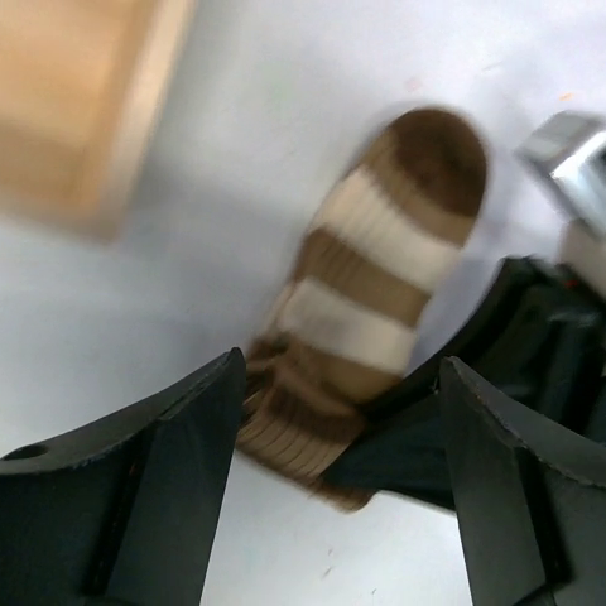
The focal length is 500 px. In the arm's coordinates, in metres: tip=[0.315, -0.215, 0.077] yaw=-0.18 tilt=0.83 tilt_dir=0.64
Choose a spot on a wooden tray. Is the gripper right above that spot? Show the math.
Wooden tray: pixel (63, 78)
Where the gripper would land: (249, 308)
Gap right in the image ≈ -0.053 m
Gap up in the image ≈ 0.082 m
Image right, in the arm's axes = (cos(yaw), sin(yaw)) = (cos(-0.18), sin(-0.18)) = (0.984, -0.179)
Image up, in the arm's axes = (-sin(yaw), cos(yaw)) = (0.179, 0.984)
Move = gap right * image right + gap up * image up = -0.053 * (0.984, -0.179) + 0.082 * (0.179, 0.984) = (-0.037, 0.090) m
Target = tip + move = (0.315, -0.215) + (-0.037, 0.090) = (0.278, -0.125) m
Length of the move = sqrt((-0.037)^2 + 0.090^2) = 0.097 m
Lined up (within 0.02 m)? 0.097 >= 0.02, so no
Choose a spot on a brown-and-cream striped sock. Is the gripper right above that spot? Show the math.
Brown-and-cream striped sock: pixel (389, 232)
Where the gripper would land: (249, 308)
Gap right in the image ≈ 0.060 m
Gap up in the image ≈ 0.028 m
Image right, in the arm's axes = (cos(yaw), sin(yaw)) = (cos(-0.18), sin(-0.18)) = (0.984, -0.179)
Image up, in the arm's axes = (-sin(yaw), cos(yaw)) = (0.179, 0.984)
Move = gap right * image right + gap up * image up = 0.060 * (0.984, -0.179) + 0.028 * (0.179, 0.984) = (0.064, 0.017) m
Target = tip + move = (0.315, -0.215) + (0.064, 0.017) = (0.379, -0.198) m
Length of the move = sqrt(0.064^2 + 0.017^2) = 0.066 m
Lined up (within 0.02 m)? 0.066 >= 0.02, so no
